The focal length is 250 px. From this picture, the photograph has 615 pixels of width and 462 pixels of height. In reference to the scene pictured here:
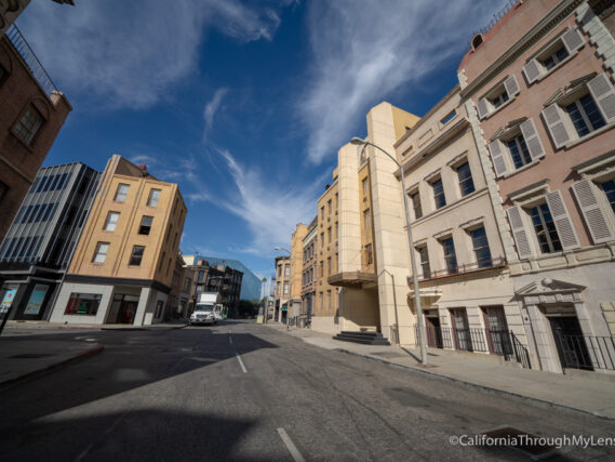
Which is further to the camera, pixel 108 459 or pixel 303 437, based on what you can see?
pixel 303 437

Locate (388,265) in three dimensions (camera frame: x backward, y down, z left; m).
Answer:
(-16.82, 2.32, -5.58)

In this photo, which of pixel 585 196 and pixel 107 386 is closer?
pixel 107 386

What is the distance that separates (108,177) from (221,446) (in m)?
32.0

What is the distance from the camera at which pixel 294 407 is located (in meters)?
4.82

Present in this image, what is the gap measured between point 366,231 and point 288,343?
1075 centimetres

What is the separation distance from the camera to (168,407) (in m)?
4.71

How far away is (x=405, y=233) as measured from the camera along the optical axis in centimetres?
1803

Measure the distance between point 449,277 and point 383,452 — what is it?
12.1 m

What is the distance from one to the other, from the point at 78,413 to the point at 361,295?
63.5ft

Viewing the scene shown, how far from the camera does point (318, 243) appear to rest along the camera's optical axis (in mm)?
29907

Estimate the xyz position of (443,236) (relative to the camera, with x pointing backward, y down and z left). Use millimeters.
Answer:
(-14344, 302, -8052)

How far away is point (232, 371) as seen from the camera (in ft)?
25.0

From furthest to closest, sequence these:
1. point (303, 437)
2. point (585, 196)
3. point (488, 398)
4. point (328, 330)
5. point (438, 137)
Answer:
point (328, 330), point (438, 137), point (585, 196), point (488, 398), point (303, 437)

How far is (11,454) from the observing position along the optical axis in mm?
3010

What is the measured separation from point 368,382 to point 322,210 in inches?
935

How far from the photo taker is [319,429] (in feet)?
12.8

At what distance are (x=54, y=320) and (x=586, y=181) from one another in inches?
1431

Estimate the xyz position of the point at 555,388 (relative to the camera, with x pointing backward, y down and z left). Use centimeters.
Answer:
(-624, 413, -652)

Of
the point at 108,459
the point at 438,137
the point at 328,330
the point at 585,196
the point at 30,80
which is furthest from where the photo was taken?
the point at 328,330

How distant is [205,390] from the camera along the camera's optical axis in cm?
578

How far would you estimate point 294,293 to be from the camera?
38761 mm
